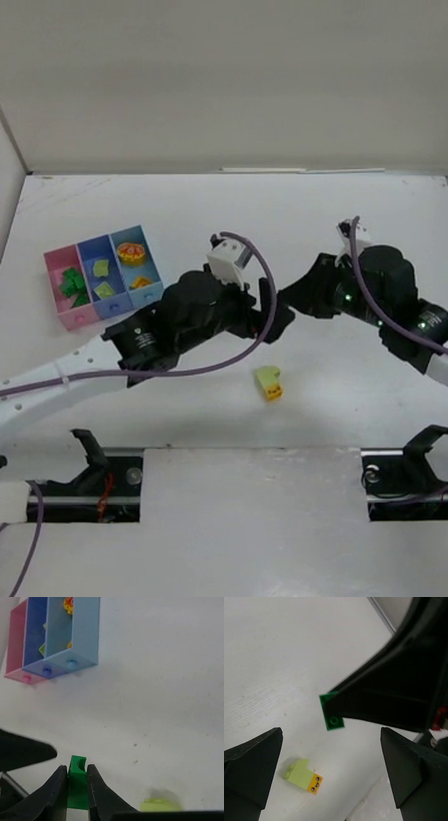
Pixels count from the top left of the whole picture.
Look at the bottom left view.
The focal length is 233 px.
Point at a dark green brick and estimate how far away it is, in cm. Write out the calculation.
Position in the image: (77, 795)
Edges: (77, 756), (77, 808)
Apparent size = 808 − 756 = 52 px
Actual size ≈ 3.1 cm
Distance = focal length × actual size / apparent size = 233 × 3.1 / 52 = 13.9 cm
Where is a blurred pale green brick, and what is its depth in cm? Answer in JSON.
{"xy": [160, 803], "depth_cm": 30.7}
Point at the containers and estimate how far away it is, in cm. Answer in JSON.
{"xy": [73, 656], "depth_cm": 41.0}
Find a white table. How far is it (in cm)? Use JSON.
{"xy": [179, 685], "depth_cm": 33.3}
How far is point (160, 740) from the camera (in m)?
0.344
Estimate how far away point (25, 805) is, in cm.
8.3
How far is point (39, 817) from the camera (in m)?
0.069
